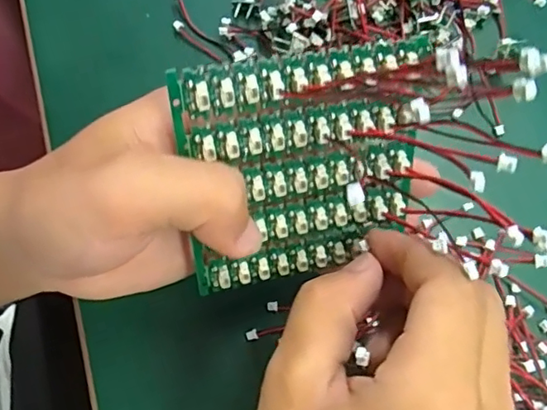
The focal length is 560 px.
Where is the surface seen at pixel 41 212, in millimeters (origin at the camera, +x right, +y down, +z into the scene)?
(-68, 2, 167)

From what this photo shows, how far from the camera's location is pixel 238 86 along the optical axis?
170mm

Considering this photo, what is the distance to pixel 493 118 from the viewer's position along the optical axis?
28.4 cm

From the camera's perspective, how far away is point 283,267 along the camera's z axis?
212 millimetres

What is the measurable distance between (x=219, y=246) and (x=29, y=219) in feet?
0.189

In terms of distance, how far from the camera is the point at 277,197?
0.199 metres

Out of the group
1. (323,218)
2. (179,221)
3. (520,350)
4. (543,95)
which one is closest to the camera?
(179,221)

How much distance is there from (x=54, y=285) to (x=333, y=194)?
108mm

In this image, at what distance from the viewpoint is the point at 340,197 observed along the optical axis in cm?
20.5

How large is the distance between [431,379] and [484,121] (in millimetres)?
178

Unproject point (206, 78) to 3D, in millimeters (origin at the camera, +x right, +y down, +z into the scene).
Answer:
(-20, -38, 167)

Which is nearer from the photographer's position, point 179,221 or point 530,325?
point 179,221

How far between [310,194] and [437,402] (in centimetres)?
8.7

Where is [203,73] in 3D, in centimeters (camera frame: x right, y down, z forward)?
(-2.1, -3.9, 16.6)

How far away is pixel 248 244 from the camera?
0.180 meters

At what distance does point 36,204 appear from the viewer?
0.553 ft

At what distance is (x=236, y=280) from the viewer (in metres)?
0.212

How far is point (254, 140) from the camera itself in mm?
178

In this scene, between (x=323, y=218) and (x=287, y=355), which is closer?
(x=287, y=355)

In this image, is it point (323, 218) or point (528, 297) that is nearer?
point (323, 218)

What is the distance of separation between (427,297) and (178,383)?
13.7cm

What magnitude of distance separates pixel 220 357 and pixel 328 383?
97 mm

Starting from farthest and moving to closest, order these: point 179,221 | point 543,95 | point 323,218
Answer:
point 543,95, point 323,218, point 179,221
